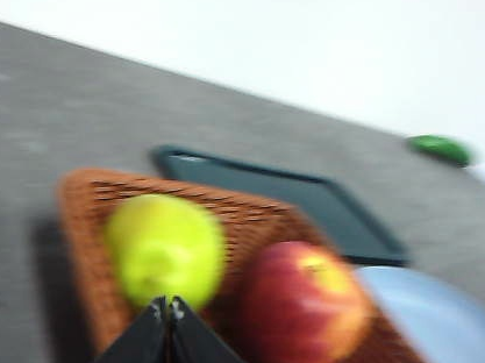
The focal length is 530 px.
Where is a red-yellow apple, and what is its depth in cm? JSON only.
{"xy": [302, 307], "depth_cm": 27.9}
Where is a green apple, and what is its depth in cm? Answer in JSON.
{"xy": [166, 250], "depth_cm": 26.4}
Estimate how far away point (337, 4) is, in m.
0.868
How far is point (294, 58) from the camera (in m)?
0.903
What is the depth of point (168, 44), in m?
0.818
